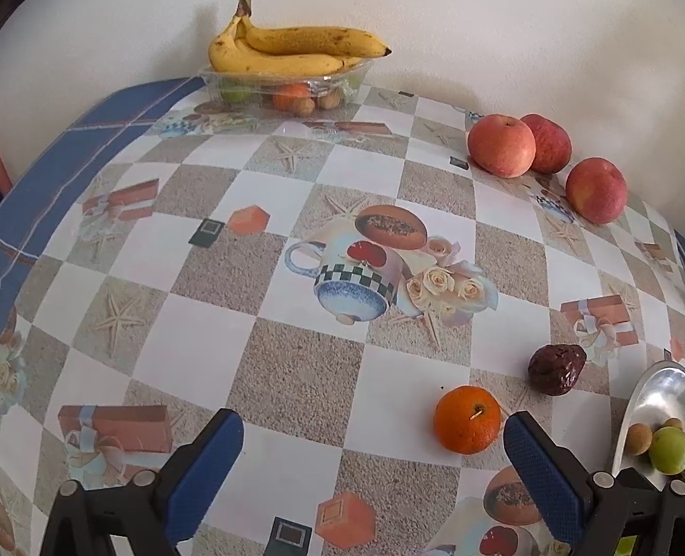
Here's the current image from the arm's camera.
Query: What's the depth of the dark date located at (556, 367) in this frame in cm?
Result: 14.9 cm
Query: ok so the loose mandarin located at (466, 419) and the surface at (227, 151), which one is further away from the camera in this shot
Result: the surface at (227, 151)
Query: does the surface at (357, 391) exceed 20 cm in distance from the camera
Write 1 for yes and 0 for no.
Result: 0
